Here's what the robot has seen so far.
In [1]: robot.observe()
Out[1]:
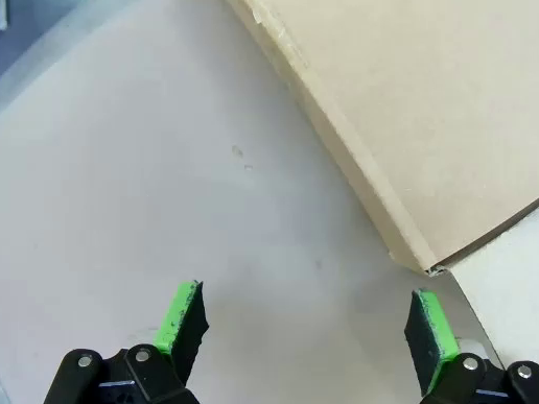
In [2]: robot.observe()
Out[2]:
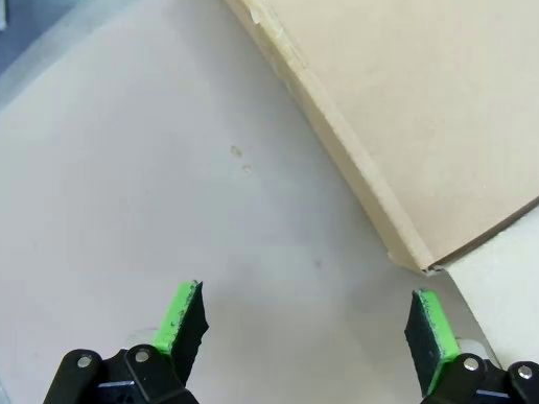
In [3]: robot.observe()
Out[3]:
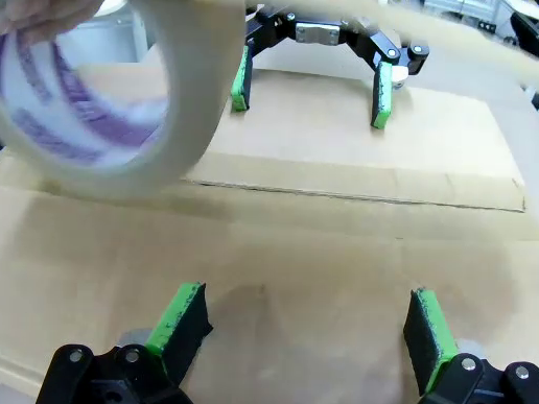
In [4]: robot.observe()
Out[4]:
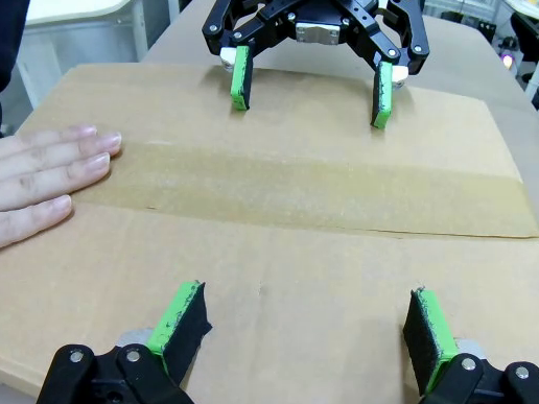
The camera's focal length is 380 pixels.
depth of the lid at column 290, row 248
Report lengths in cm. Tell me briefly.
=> Roughly 17.1 cm from the viewpoint.
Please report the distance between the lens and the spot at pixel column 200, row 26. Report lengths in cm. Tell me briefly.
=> 58.8 cm, roughly.
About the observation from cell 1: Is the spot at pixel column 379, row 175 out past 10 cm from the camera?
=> Yes.
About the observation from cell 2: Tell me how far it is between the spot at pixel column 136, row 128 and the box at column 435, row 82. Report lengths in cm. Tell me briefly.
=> 22.1 cm
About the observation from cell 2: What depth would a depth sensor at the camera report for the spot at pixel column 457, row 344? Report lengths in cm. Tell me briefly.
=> About 9.8 cm from the camera.
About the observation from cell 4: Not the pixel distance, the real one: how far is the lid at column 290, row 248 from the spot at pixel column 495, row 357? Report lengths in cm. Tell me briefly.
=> I'd say 10.2 cm.
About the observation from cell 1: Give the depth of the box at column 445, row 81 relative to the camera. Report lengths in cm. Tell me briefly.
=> Roughly 12.7 cm.
